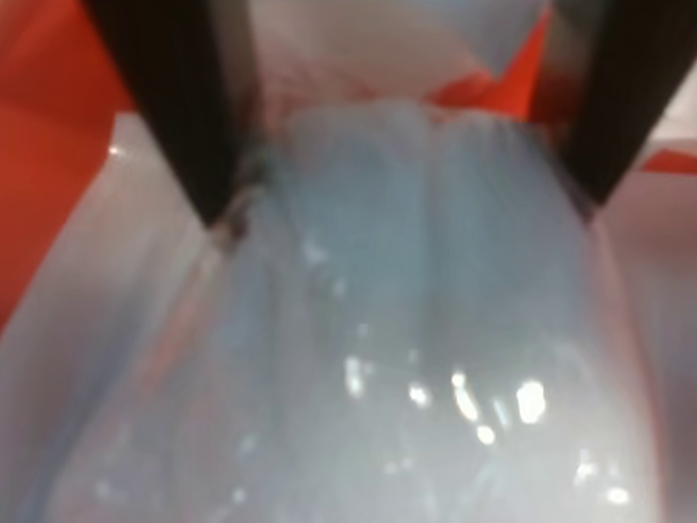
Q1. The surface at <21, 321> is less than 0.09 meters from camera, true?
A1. No.

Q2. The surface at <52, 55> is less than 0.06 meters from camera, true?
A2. No.

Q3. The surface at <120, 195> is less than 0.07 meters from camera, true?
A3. No.

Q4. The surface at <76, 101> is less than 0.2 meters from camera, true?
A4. Yes.

